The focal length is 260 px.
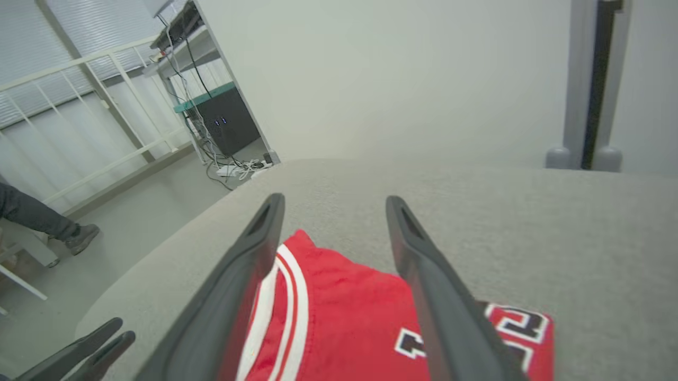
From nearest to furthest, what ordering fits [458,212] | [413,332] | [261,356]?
[413,332] → [261,356] → [458,212]

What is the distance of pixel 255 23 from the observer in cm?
78.7

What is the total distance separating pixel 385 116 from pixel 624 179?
0.516 metres

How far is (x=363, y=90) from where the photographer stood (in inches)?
27.69

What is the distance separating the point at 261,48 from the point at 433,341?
3.126 feet

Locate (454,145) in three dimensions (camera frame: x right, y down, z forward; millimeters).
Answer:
(288, -102, 639)

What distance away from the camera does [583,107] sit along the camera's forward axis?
45.8 centimetres

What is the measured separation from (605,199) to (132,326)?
0.531 meters

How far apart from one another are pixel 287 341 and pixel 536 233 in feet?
0.762

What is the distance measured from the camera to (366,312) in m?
0.178

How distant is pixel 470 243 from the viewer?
0.811 feet

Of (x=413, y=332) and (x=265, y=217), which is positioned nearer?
(x=265, y=217)

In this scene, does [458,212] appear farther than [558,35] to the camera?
No

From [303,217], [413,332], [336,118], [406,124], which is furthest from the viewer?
[336,118]

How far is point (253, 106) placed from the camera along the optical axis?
1014 millimetres

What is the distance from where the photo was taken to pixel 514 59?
1.569 ft

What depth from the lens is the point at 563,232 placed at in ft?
0.735

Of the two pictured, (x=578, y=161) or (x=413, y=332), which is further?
(x=578, y=161)

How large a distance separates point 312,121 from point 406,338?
31.97 inches

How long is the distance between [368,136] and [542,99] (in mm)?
420

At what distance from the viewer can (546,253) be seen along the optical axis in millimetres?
211

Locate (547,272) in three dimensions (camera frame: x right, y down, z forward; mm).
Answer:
(164, 67, 197)

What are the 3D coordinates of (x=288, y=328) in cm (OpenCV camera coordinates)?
(-3.7, 10.8, 19.5)
